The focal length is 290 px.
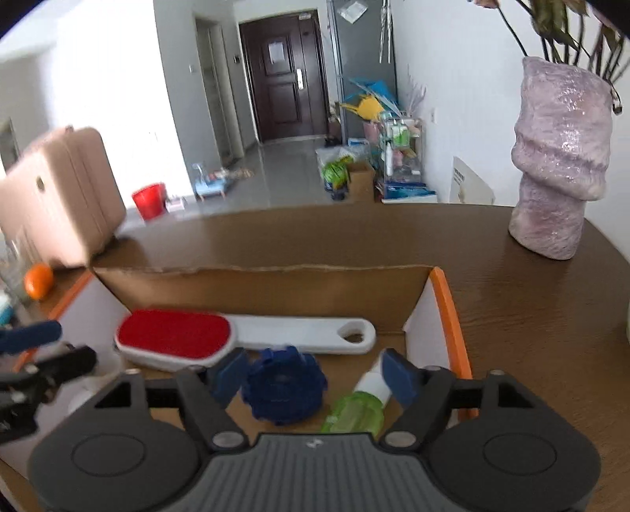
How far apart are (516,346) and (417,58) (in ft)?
6.532

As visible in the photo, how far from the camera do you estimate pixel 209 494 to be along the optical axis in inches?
1.51

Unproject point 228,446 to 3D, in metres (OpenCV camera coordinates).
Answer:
(-0.019, 0.034, 0.053)

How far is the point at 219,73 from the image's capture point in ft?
9.684

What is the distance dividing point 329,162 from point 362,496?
8.296 ft

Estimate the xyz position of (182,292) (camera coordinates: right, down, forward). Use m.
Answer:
(-0.116, 0.007, 0.238)

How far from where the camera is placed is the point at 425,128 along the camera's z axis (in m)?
1.542

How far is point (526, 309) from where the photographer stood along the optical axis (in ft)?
0.770

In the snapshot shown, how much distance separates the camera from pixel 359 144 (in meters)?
2.396

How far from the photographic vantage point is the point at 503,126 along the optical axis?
0.675 meters

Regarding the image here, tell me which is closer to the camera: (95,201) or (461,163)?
(95,201)

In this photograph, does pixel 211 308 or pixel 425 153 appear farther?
pixel 425 153

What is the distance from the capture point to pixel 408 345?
211 millimetres

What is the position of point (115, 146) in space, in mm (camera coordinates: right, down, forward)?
(-2014, -1390, 2185)

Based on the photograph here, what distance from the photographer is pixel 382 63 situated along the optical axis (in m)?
2.066

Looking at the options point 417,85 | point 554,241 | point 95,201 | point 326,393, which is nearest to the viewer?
point 326,393

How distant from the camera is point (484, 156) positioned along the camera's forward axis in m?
0.851

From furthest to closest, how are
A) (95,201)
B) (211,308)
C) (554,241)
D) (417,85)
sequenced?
1. (417,85)
2. (95,201)
3. (554,241)
4. (211,308)

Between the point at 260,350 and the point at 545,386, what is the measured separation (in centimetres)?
23.8

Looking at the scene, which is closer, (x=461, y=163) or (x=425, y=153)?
(x=461, y=163)

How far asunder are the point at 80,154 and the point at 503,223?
2.211ft

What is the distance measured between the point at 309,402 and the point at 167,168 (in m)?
2.881

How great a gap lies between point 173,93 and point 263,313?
280.5 cm
